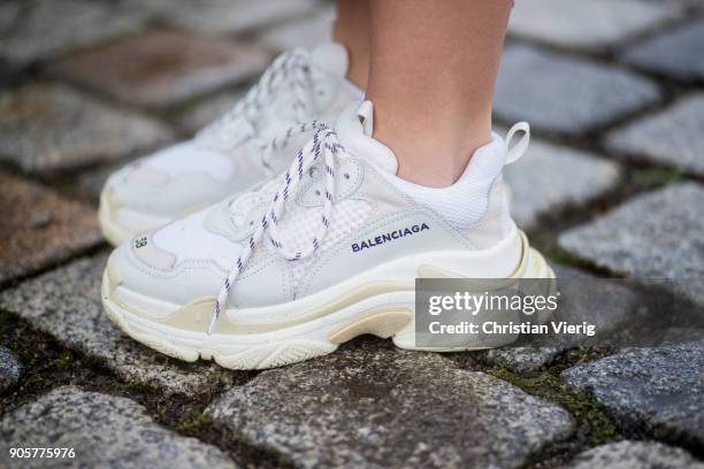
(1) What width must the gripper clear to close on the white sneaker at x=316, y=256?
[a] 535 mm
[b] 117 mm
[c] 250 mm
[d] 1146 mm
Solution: [b]
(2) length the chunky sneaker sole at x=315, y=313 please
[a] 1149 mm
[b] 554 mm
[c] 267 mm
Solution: [c]
